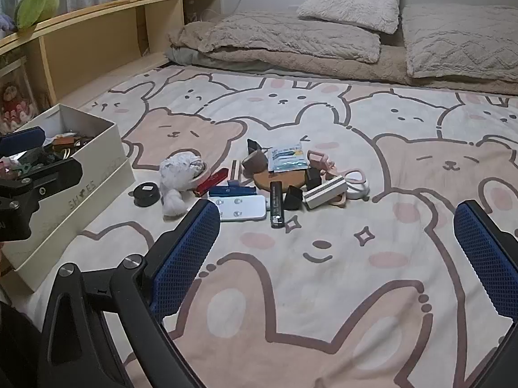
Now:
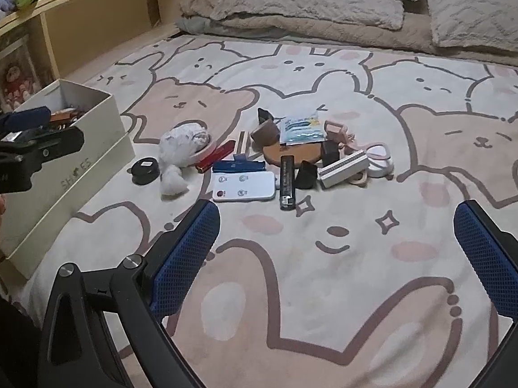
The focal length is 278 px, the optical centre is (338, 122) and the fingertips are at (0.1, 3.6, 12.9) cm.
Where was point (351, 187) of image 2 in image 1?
[332, 208]
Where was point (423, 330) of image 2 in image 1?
[398, 323]
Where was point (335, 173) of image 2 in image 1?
[317, 196]
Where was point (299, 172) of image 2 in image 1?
[287, 196]
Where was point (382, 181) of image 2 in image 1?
[359, 202]
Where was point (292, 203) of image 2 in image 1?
[281, 222]
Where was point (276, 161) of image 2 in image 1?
[266, 186]
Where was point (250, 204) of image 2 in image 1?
[245, 224]
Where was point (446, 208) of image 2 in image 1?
[416, 223]
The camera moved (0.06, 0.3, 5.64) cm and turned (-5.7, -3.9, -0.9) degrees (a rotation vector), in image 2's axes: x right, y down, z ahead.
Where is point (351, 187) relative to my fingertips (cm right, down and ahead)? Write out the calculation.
Same point in image 1: (332, 208)
Lens distortion: small
With the camera's turn undone = (332, 208) rotated by (5.7, 3.9, 0.9) degrees = (350, 179)
Disparity in y = 179 - 187 = -8 px, too small to triangulate
Depth ≈ 34.9 cm
Right of the camera ≈ 1.7 cm
Down from the camera ≈ 8.3 cm
From the fingertips = (right, down, depth) - fingertips = (1.7, 8.3, 34.9) - (0.1, 3.6, 12.9) = (1.6, 4.7, 22.0) cm
Is that point where the fingertips would close? no
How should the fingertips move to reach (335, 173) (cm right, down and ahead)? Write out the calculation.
Same point in image 1: (317, 196)
Lens distortion: small
With the camera's turn undone = (317, 196) rotated by (5.7, 3.9, 0.9) degrees = (335, 167)
Disparity in y = 167 - 173 = -6 px, too small to triangulate
Depth ≈ 34.1 cm
Right of the camera ≈ -0.5 cm
Down from the camera ≈ 6.4 cm
From the fingertips = (right, down, depth) - fingertips = (-0.5, 6.4, 34.1) - (0.1, 3.6, 12.9) = (-0.6, 2.8, 21.2) cm
Is that point where the fingertips would close? no
